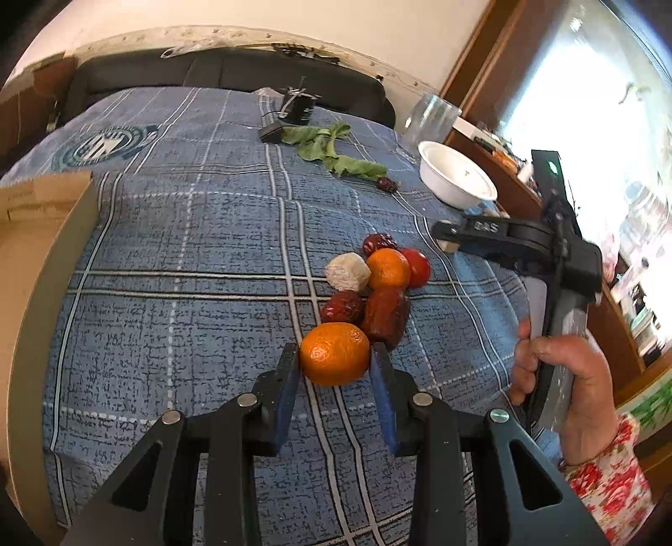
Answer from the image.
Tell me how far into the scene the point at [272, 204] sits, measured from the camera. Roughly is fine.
19 cm
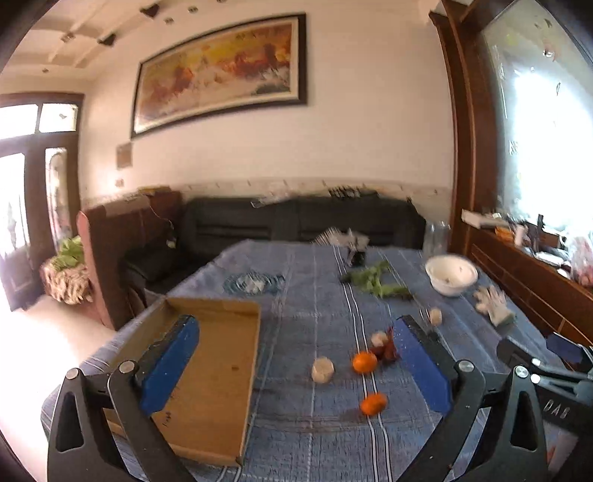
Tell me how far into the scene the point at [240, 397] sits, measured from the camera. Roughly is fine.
24 cm
